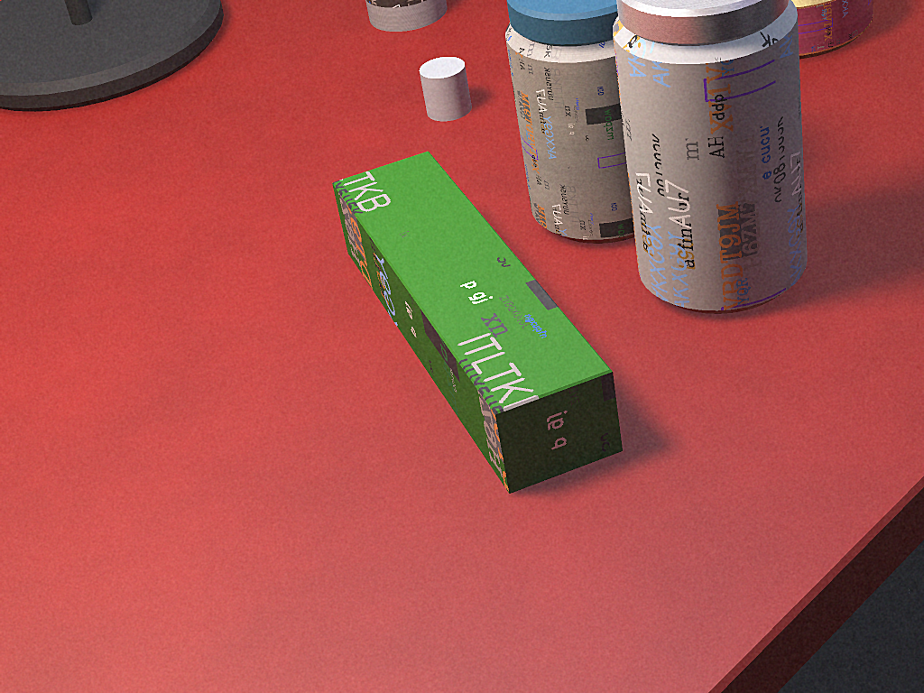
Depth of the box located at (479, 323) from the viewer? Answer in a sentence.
It's 0.667 m away.
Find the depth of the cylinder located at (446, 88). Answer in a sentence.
The cylinder located at (446, 88) sits about 0.876 m away.
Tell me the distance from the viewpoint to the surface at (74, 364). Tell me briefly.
About 0.758 m from the camera.
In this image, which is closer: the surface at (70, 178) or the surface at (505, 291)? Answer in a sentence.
The closer one is the surface at (505, 291).
